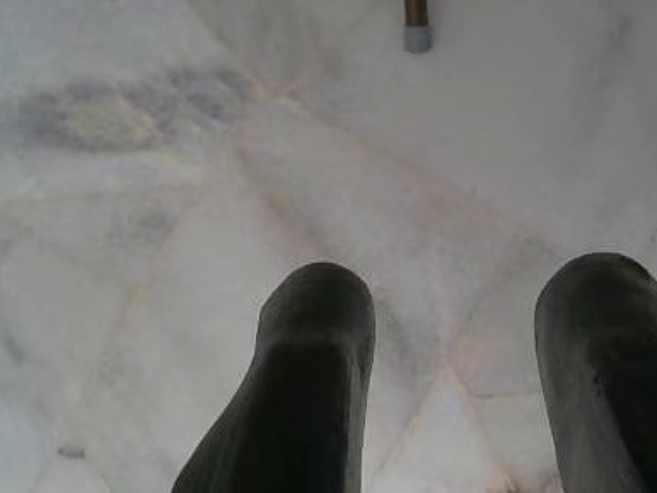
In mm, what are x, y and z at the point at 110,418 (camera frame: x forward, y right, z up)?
(705, -210, -168)

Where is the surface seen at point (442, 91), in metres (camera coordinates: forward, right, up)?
(0.620, 0.100, 0.136)

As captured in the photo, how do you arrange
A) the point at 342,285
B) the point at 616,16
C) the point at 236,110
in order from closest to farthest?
the point at 342,285 < the point at 616,16 < the point at 236,110

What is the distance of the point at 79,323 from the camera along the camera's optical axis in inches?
28.13

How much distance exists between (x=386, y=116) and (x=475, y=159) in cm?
8.8

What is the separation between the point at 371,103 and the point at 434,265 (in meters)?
0.155

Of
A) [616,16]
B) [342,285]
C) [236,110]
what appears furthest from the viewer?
[236,110]

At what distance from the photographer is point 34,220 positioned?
729mm

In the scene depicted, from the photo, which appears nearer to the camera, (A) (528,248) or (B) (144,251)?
(A) (528,248)

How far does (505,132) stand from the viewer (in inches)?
23.78

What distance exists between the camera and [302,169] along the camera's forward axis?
652mm

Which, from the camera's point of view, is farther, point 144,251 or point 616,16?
point 144,251

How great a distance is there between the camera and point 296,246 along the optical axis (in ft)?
2.141

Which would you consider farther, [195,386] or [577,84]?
[195,386]

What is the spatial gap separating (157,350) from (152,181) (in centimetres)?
16.0

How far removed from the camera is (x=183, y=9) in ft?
2.261

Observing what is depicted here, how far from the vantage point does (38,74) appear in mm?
730

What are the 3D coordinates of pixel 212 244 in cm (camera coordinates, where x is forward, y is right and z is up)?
(67.6, -10.7, 0.1)

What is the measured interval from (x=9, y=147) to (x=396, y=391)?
45.0 cm

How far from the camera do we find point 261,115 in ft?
2.176

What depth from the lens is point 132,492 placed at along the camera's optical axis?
69.8 cm

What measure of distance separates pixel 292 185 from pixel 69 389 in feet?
0.990

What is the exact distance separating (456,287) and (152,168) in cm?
30.8
